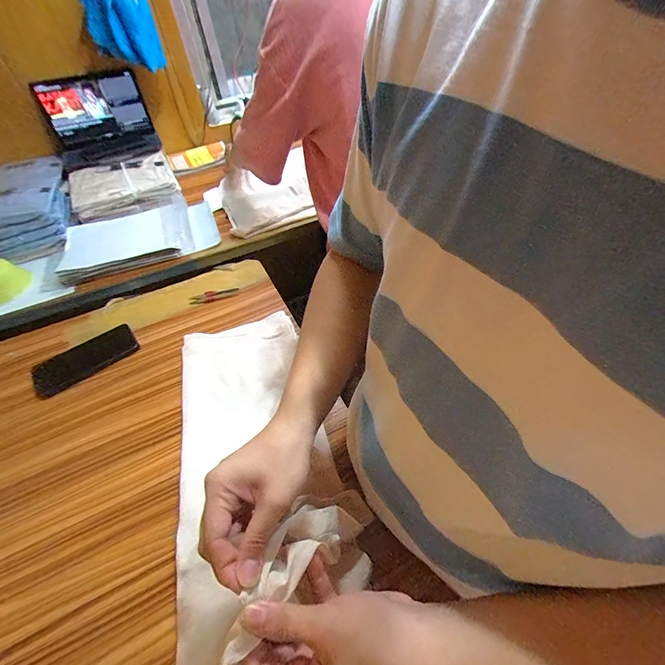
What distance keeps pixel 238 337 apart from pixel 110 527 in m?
0.322

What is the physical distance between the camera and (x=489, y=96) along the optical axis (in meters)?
0.162

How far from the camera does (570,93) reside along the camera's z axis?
0.441 feet

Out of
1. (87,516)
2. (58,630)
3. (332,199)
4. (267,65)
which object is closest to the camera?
(58,630)

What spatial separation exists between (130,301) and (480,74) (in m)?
0.733

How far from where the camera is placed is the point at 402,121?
0.718ft

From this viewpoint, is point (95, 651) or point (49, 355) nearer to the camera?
point (95, 651)

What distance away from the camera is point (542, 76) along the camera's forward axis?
141mm

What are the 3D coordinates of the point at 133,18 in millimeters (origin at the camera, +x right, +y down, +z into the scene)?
(-491, -776, 836)

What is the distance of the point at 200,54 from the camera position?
1088 millimetres

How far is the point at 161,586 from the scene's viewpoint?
0.384 metres

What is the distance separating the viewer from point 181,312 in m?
0.669

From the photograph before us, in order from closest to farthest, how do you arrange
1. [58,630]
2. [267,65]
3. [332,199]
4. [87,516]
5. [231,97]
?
[58,630]
[87,516]
[267,65]
[332,199]
[231,97]

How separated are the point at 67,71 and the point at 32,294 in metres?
0.658

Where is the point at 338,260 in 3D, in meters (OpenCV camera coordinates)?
(0.007, -0.085, 0.402)

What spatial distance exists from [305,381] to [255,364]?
0.248 m

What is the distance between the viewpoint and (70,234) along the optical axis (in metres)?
0.804

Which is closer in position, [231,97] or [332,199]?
[332,199]

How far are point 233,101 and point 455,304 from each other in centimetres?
135.9

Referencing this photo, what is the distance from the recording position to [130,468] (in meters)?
0.476

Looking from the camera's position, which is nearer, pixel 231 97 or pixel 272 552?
pixel 272 552

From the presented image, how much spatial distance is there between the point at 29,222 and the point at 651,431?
1.064 m

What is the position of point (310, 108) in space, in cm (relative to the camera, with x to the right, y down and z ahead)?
(-3.8, -38.0, 57.3)
